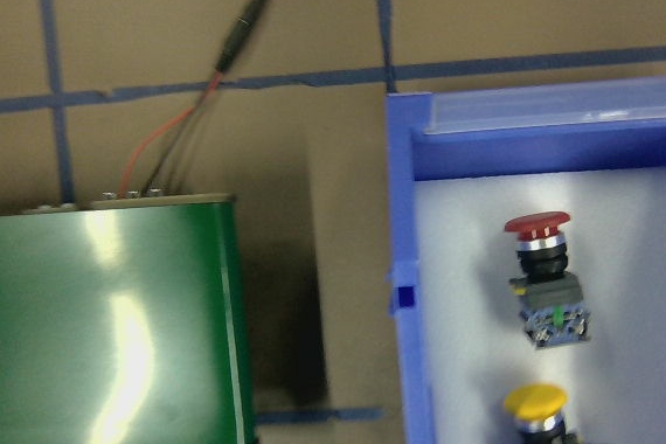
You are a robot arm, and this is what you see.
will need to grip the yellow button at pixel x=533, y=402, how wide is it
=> Somewhere near 0.036 m.
